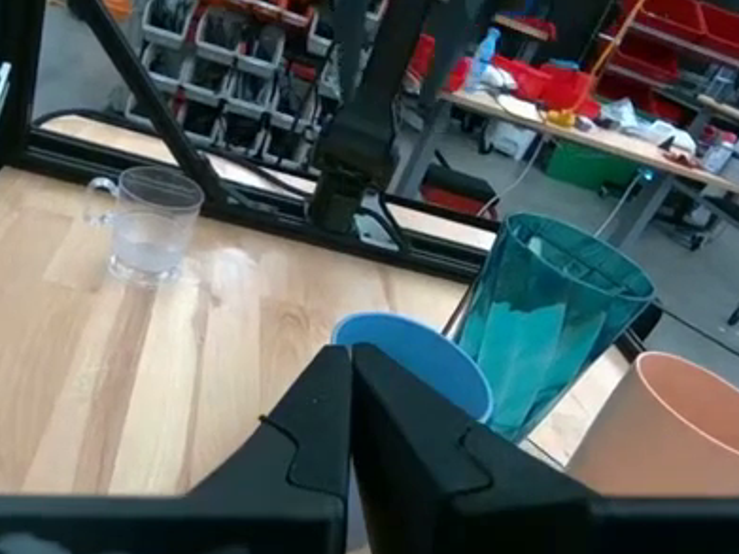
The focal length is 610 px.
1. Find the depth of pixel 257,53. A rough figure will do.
216 cm
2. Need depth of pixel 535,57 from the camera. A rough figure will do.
432 cm
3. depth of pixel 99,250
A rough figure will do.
53 cm
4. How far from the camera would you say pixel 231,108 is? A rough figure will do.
220 cm
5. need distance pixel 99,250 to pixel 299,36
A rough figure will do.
187 cm
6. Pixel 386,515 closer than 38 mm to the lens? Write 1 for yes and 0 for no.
0
